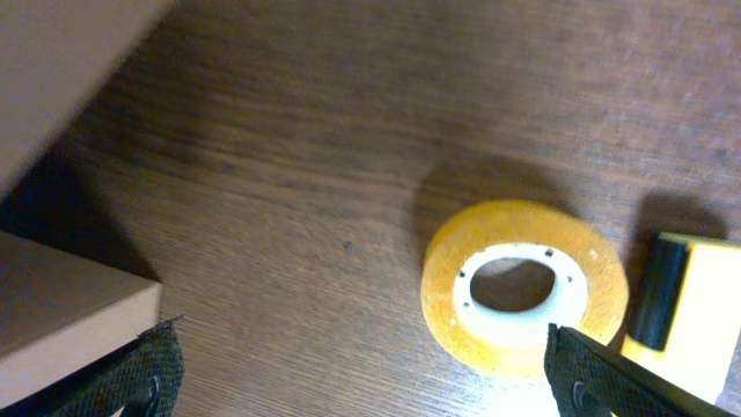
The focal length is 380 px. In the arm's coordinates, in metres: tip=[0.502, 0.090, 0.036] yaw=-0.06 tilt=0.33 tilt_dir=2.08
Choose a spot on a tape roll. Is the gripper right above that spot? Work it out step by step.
Tape roll: at (503, 229)
Going straight down, the gripper lands at: (388, 285)
Error right in the image ~ 0.036 m
Error up in the image ~ 0.025 m
Image right, in the arm's axes = (cos(yaw), sin(yaw)) = (cos(-0.06), sin(-0.06)) = (0.998, -0.060)
Image up, in the arm's axes = (-sin(yaw), cos(yaw)) = (0.060, 0.998)
Move = error right * image right + error up * image up = 0.036 * (0.998, -0.060) + 0.025 * (0.060, 0.998) = (0.037, 0.023) m
Target = tip + move = (0.502, 0.090) + (0.037, 0.023) = (0.539, 0.113) m
Length of the move = sqrt(0.037**2 + 0.023**2) = 0.044 m
Lined up (within 0.02 m)? 0.044 >= 0.02, so no
